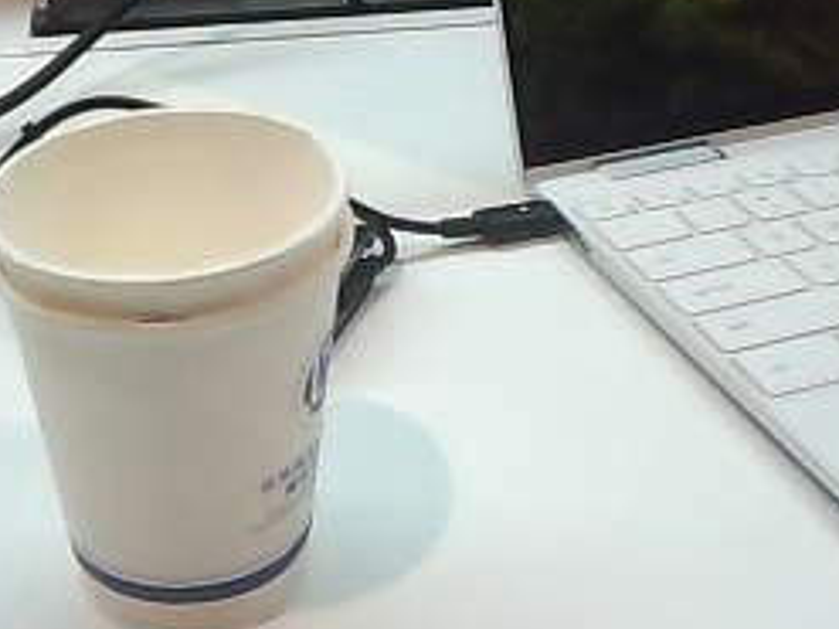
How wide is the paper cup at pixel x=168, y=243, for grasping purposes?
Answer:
2.3 in.
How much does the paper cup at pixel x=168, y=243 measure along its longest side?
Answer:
4.3 in.
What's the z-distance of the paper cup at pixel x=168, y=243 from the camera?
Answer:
13.3 in.
